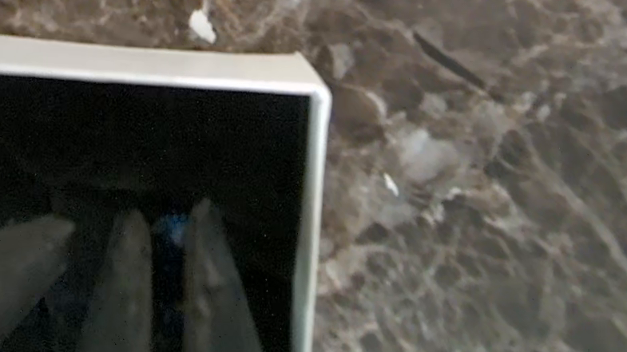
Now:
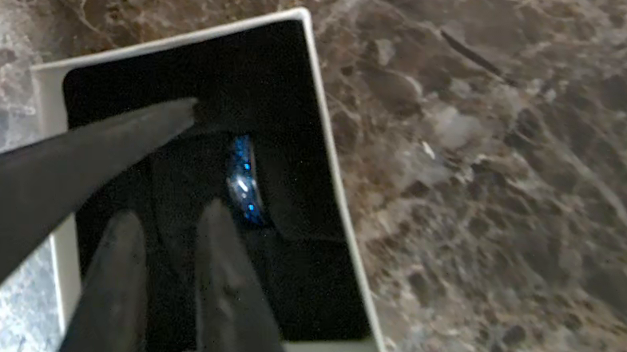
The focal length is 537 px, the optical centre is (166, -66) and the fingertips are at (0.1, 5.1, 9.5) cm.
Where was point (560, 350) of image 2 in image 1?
out of view
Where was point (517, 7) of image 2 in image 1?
[510, 0]
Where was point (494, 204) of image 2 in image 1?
[467, 248]
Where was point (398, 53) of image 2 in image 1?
[357, 63]
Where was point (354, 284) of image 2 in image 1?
out of view
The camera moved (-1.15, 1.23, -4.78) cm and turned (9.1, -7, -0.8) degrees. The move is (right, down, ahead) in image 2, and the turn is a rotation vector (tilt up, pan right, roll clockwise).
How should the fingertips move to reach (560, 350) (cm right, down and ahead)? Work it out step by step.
Same point in image 1: out of view, so can't triangulate
Estimated depth ≈ 13.1 cm
Right of the camera ≈ 9.6 cm
Down from the camera ≈ 9.5 cm
Offset = (right, down, depth) − fingertips = (9.6, 9.5, 13.1) − (0.1, 5.1, 9.5) = (9.5, 4.4, 3.6) cm
Between the fingers? no
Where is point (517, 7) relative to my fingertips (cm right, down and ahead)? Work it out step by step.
Same point in image 1: (510, 0)
Lens distortion: small
With the camera's turn undone = (510, 0) rotated by (-9.1, 7, 0.8) degrees = (624, 106)
Shift in x = 624 − 517 = 107 px
Pixels from centre = 624 − 166 = 458 px
Depth = (focal length × move right − pixels from centre × move ahead) / shift = (537 × (-1.15) − 458 × (-4.78)) / 107 = (-617.55 − (-2189.24)) / 107 = 1571.69 / 107 = 14.7 cm
Right of the camera = (x − centre x) × depth / focal length = (517 − 166) × 14.7 / 537 = 9.6 cm
Down from the camera = (y − centre y) × depth / focal length = (7 − (-66)) × 14.7 / 537 = 2.0 cm
Offset = (right, down, depth) − fingertips = (9.6, 2.0, 14.7) − (0.1, 5.1, 9.5) = (9.5, -3.1, 5.2) cm
Between the fingers? no
